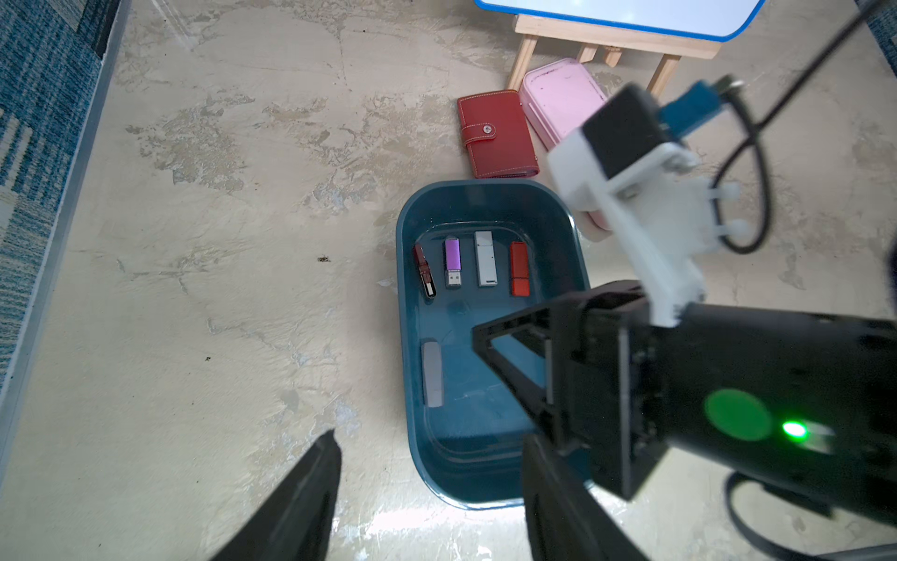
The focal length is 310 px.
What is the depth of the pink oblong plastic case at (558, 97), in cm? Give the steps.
Physical size ≈ 8.8 cm
Edge pixels: (527, 119), (590, 75)
Apparent size = √((590 − 527)² + (119 − 75)²) = 77 px
Depth = focal length × physical size / apparent size = 310 × 8.8 / 77 = 35.4 cm
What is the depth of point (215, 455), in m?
0.267
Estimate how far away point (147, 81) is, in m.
0.359
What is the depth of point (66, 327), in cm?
28.2
